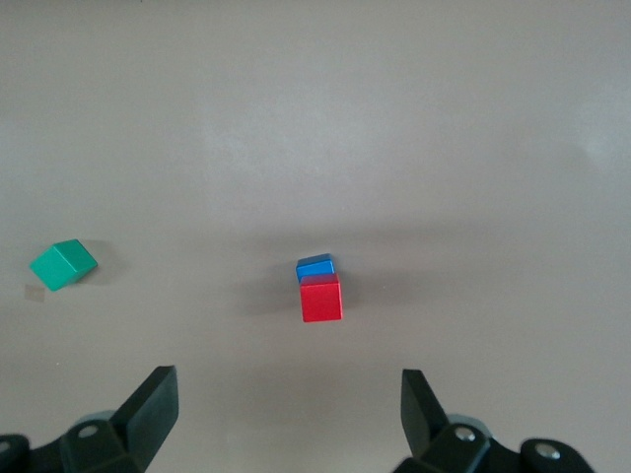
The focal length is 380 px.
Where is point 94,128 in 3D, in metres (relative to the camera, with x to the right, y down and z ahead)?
(-0.316, -0.155, 0.535)

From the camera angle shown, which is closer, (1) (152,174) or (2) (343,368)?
(1) (152,174)

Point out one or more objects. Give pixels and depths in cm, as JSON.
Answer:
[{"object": "blue block", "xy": [315, 267], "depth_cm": 51.7}, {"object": "red block", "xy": [319, 299], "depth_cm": 47.1}]

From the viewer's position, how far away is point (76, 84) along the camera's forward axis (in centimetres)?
52.6

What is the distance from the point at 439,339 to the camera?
22.90 inches

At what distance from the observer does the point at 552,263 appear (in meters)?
0.56

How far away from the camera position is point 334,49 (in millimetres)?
519

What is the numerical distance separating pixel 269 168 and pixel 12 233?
1.289 feet

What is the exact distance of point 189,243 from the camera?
0.56 meters

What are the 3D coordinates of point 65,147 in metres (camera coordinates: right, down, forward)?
(-0.360, -0.130, 0.538)

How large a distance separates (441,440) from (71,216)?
60.4 cm

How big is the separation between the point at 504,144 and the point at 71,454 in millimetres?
581

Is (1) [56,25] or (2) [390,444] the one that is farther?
(2) [390,444]

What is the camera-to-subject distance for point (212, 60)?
0.52 m

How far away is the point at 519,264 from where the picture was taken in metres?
0.56

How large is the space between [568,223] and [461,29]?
1.038 feet

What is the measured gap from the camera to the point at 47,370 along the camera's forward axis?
0.59m
